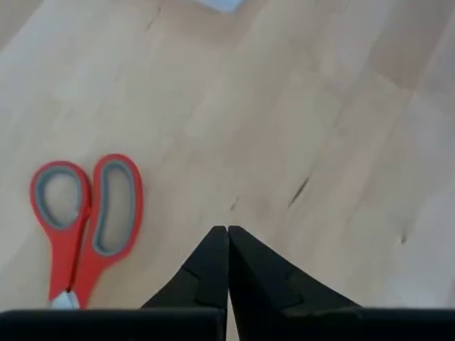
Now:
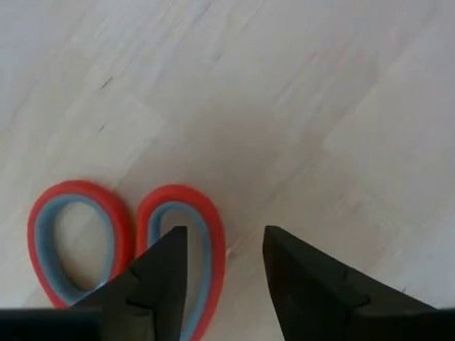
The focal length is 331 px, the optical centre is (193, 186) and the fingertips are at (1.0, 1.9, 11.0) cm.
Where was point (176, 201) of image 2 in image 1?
[113, 161]
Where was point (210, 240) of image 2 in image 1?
[134, 185]
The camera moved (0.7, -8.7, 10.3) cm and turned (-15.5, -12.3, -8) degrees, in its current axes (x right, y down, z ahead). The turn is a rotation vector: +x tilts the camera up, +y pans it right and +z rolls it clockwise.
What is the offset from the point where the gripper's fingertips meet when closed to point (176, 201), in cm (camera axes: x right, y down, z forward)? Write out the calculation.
In image 1: (113, 161)
Lens distortion: small
Without the rotation = (113, 161) rotated by (15.5, 12.3, 8) degrees = (194, 62)
Shift in y = 62 − 201 = -139 px
Pixels from centre = 62 − 186 = -124 px
Depth = (focal length × move down − pixels from centre × move ahead) ÷ shift = (331 × (-8.7) − (-124) × 10.3) ÷ (-139) = (-2879.7 − (-1277.2)) ÷ (-139) = -1602.5 ÷ (-139) = 11.5 cm
Right of the camera = (x − centre x) × depth ÷ focal length = (176 − 193) × 11.5 ÷ 331 = -0.6 cm
Down from the camera = (y − centre y) × depth ÷ focal length = (201 − 186) × 11.5 ÷ 331 = 0.5 cm
Offset = (right, down, depth) − fingertips = (-0.6, 0.5, 11.5) − (1.0, 1.9, 11.0) = (-1.6, -1.4, 0.5) cm
Between the fingers? maybe
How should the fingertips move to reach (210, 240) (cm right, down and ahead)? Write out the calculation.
In image 1: (134, 185)
Lens distortion: small
Without the rotation = (134, 185) rotated by (15.5, 12.3, 8) degrees = (212, 90)
Shift in y = 90 − 240 = -150 px
Pixels from centre = 90 − 186 = -96 px
Depth = (focal length × move down − pixels from centre × move ahead) ÷ shift = (331 × (-8.7) − (-96) × 10.3) ÷ (-150) = (-2879.7 − (-988.8)) ÷ (-150) = -1890.9 ÷ (-150) = 12.6 cm
Right of the camera = (x − centre x) × depth ÷ focal length = (210 − 193) × 12.6 ÷ 331 = 0.6 cm
Down from the camera = (y − centre y) × depth ÷ focal length = (240 − 186) × 12.6 ÷ 331 = 2.1 cm
Offset = (right, down, depth) − fingertips = (0.6, 2.1, 12.6) − (1.0, 1.9, 11.0) = (-0.4, 0.2, 1.6) cm
Between the fingers? maybe
